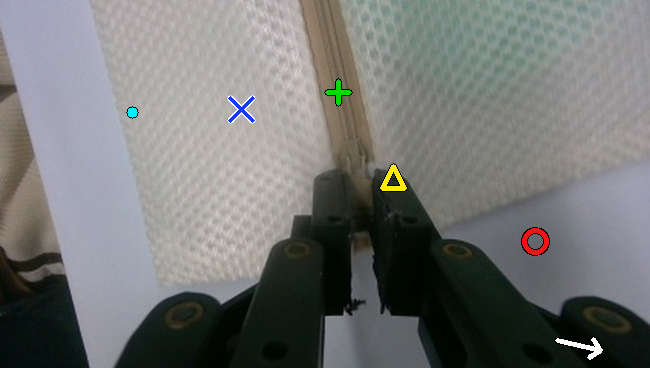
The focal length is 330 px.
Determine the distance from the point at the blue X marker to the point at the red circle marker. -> 12.2 cm
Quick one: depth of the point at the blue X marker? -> 12.8 cm
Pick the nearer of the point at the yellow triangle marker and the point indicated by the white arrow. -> The point indicated by the white arrow
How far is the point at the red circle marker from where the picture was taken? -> 12.5 cm
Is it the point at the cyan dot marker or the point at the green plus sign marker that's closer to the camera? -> The point at the green plus sign marker
